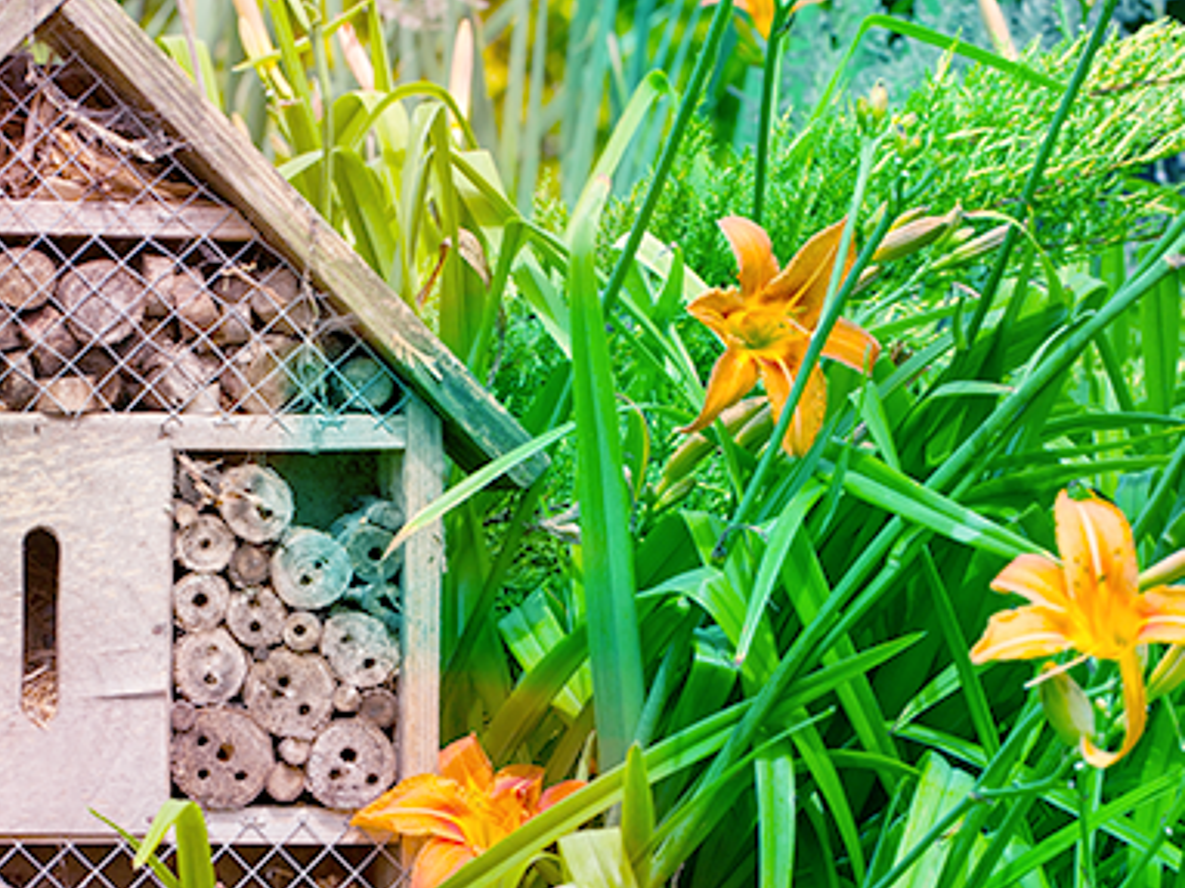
- Checking: how far is pixel <97, 323> from my camera right now?
A) 951 mm
B) 115 mm
C) 233 mm
D) 471 mm
- A) 951 mm
- Which is the far one, the wooden plank at <174, 434> or the orange daylily flower at <778, 329>?
A) the wooden plank
B) the orange daylily flower
- A) the wooden plank
- How far back from the lens is the wooden support post at <422, 648>?
A) 470 mm
B) 951 mm
C) 115 mm
D) 232 mm
- B) 951 mm
- Can you tell how far the weathered wood board at <94, 626> is from the camera?
A) 934 mm
B) 434 mm
- A) 934 mm
- How far off is pixel <317, 775> from whoever took this picture?
A) 434 mm
B) 951 mm
C) 198 mm
- B) 951 mm
- Is pixel <60, 63> at less than 500 mm from the camera?
A) Yes
B) No
- B) No
